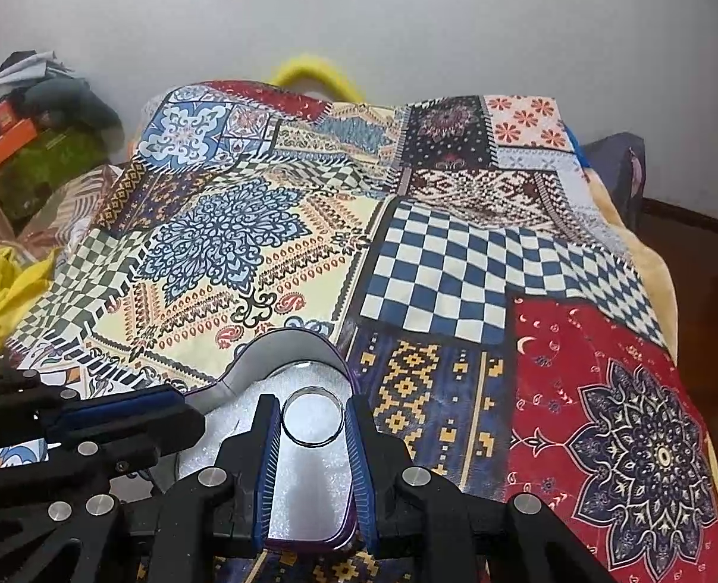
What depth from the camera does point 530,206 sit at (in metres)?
0.396

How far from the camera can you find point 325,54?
3.497 feet

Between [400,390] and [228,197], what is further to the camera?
[228,197]

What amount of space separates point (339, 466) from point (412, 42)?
125.9 cm

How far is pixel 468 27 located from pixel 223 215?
3.748 feet

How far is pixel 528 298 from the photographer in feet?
0.710

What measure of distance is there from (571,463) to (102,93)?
6.045ft

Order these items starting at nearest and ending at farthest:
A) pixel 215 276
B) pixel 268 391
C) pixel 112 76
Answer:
pixel 268 391, pixel 215 276, pixel 112 76

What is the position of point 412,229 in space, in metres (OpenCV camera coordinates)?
(0.036, -0.042, 0.245)

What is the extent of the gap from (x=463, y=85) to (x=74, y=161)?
157.2 cm

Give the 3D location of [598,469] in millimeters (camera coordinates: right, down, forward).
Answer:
(111, 75, 125)

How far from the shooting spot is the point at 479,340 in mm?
189

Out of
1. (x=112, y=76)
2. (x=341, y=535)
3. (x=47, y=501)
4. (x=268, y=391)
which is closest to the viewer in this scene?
(x=47, y=501)

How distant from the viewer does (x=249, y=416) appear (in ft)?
0.504

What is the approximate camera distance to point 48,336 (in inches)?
7.51

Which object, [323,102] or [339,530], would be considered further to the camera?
[323,102]

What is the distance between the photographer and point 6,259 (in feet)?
1.466

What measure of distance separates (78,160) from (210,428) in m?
1.668

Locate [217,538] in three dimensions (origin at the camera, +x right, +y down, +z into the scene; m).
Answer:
(-0.027, 0.050, 0.058)

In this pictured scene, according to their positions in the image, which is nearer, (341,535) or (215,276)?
(341,535)

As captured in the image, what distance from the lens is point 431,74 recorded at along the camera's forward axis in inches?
42.32

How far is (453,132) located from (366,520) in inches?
21.63

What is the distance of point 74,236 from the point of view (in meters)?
0.515
